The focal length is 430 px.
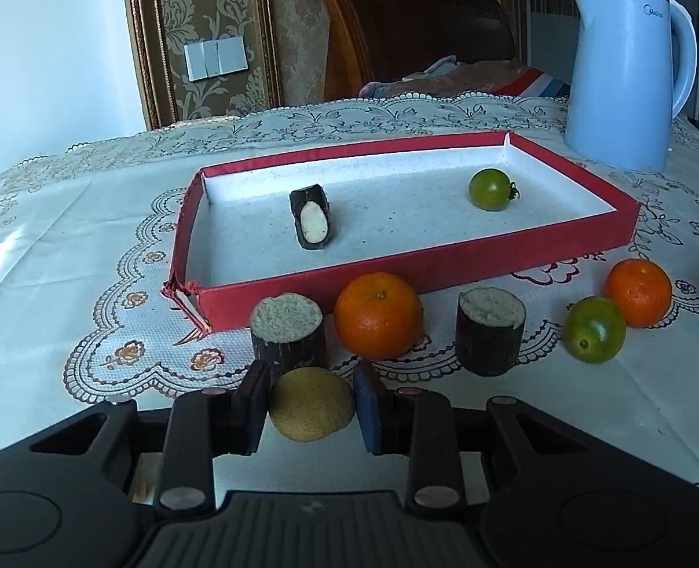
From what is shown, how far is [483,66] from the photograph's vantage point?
64.32 inches

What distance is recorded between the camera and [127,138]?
0.625 m

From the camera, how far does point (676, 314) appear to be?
0.719 feet

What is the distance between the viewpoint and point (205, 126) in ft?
2.065

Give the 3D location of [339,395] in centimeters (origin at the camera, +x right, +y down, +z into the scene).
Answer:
(-0.3, 3.6, 13.9)

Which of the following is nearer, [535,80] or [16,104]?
[16,104]

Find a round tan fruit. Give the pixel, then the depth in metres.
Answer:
(310, 412), 0.134 metres

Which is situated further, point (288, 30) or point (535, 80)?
point (535, 80)

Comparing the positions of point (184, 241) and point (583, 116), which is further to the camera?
point (583, 116)

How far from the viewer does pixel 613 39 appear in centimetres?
37.3

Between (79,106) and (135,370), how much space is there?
0.801 m

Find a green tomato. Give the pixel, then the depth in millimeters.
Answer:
[593, 337], 186 millimeters

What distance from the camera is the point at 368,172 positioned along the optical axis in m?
0.390

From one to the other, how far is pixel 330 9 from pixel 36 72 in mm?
859

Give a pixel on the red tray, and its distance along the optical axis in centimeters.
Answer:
[432, 272], 23.8 centimeters

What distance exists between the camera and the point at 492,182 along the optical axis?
0.312m

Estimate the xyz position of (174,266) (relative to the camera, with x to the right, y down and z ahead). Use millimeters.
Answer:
(-94, -9, 221)

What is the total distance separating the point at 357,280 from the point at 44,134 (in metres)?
0.846

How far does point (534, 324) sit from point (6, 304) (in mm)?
356

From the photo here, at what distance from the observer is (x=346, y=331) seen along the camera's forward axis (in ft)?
0.652
